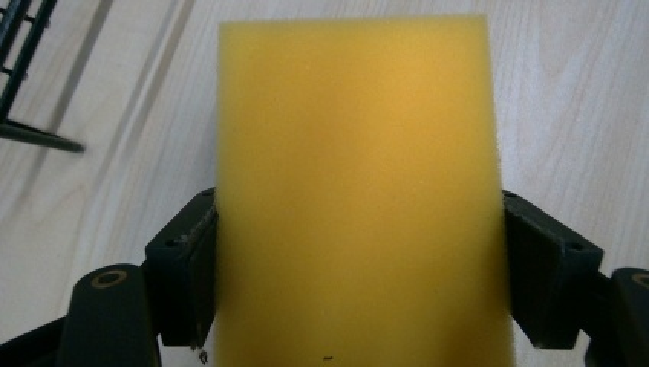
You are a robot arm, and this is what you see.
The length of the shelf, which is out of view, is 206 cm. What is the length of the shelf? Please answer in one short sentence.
The length of the shelf is 206 cm.
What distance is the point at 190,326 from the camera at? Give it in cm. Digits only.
6.9
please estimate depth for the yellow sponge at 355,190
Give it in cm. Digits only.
7.6
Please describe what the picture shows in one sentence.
The picture shows a yellow sponge between two black gripper fingers above a light wood-grain surface, with part of a dark wire object at the upper left.
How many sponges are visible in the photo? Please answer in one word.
One
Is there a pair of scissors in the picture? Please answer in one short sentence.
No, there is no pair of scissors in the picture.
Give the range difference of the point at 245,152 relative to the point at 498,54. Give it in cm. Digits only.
-5.5
